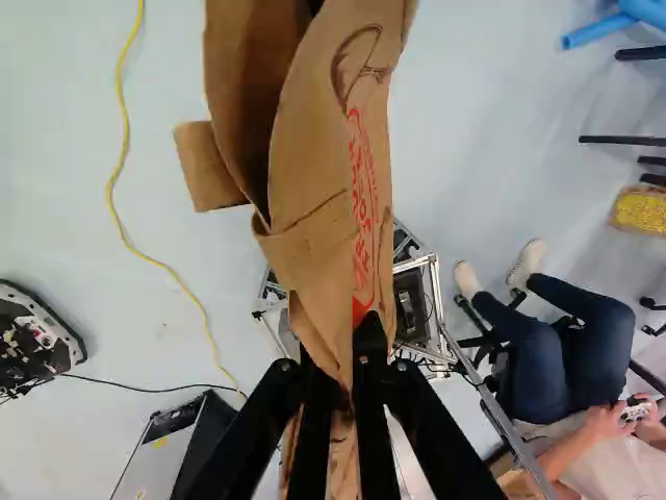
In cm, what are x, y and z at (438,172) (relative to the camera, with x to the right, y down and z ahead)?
(44.1, -40.2, 113.9)

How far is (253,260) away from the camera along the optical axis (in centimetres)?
121.9

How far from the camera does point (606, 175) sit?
4.032ft

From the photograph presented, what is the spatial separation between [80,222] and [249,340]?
3.064 ft

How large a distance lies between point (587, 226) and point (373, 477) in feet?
6.16

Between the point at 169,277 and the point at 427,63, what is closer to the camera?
the point at 427,63

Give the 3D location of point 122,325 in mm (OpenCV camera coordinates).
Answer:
(-1146, 342, 1276)

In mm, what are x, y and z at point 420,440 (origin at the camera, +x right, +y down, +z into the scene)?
(33, 75, 103)

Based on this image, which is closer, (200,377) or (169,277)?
(169,277)

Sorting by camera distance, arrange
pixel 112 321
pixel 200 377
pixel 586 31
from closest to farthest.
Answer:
pixel 586 31 → pixel 112 321 → pixel 200 377

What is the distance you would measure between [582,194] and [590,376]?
0.91 m

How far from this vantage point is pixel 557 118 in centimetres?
108.1

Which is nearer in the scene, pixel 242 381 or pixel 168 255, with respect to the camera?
pixel 168 255

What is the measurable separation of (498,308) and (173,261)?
1.54 meters

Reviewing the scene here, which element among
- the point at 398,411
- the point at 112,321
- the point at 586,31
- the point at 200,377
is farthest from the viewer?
the point at 200,377

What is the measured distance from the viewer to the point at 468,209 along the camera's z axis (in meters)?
1.24

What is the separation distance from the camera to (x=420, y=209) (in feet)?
3.98

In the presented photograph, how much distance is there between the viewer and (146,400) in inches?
60.06

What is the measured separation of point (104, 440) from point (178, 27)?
2.44m

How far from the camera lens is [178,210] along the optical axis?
106.7 cm

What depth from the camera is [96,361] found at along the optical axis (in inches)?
53.28

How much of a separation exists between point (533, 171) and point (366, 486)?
59.60 inches

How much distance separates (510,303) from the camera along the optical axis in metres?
1.51
